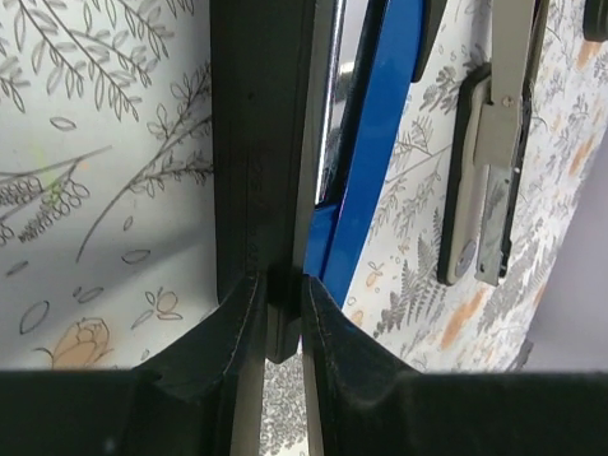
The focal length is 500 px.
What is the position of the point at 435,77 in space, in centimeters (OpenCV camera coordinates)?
(6.3, -7.2, 24.0)

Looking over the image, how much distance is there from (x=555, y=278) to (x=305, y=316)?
2.579ft

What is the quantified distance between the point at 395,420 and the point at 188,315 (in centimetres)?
14.1

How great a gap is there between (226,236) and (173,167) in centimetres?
2.9

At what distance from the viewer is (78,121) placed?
0.115 metres

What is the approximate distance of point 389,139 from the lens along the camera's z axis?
0.156 metres

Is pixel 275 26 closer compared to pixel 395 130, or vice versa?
pixel 275 26

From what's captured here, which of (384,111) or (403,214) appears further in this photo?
(403,214)

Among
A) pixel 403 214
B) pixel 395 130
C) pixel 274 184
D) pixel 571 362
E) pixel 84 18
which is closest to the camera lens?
pixel 84 18

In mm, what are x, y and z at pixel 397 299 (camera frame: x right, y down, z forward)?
(57, 44, 311)

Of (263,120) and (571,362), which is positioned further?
(571,362)

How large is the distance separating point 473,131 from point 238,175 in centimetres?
18.2

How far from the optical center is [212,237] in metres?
0.164

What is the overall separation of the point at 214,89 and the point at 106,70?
31 millimetres

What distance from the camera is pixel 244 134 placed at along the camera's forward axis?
0.134 metres

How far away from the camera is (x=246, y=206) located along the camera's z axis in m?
0.144

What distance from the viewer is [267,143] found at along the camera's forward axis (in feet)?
0.421

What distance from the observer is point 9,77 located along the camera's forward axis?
0.328ft

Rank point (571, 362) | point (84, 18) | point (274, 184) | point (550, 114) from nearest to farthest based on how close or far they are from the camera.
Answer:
point (84, 18)
point (274, 184)
point (550, 114)
point (571, 362)

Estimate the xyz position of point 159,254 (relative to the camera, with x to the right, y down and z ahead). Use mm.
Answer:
(-43, 8, 150)

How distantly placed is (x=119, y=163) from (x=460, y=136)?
0.208 m

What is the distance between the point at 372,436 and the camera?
45mm

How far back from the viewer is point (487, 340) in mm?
577
